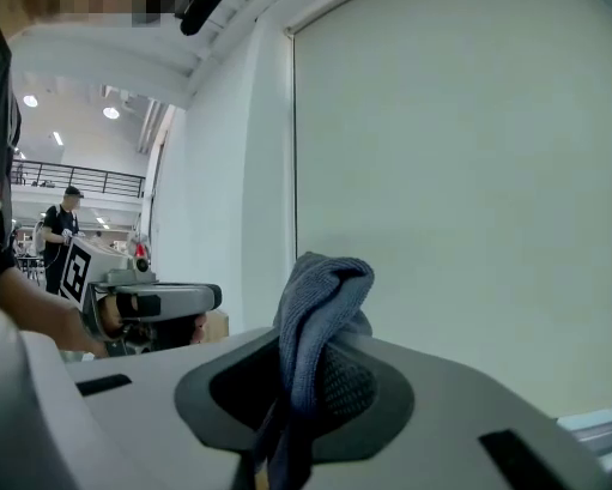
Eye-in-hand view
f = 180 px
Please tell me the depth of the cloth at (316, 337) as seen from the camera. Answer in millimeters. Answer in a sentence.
Seen from the camera, the cloth at (316, 337) lies at a depth of 85 mm.
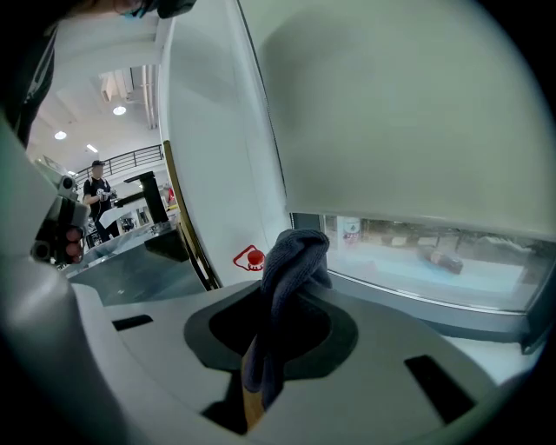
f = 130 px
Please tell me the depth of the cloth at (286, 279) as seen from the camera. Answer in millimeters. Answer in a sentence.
Seen from the camera, the cloth at (286, 279) lies at a depth of 86 mm.
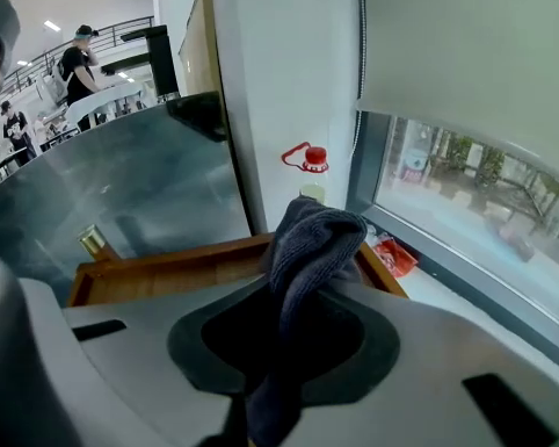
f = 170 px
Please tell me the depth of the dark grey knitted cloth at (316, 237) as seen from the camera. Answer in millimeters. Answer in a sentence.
Seen from the camera, the dark grey knitted cloth at (316, 237) lies at a depth of 94 mm.
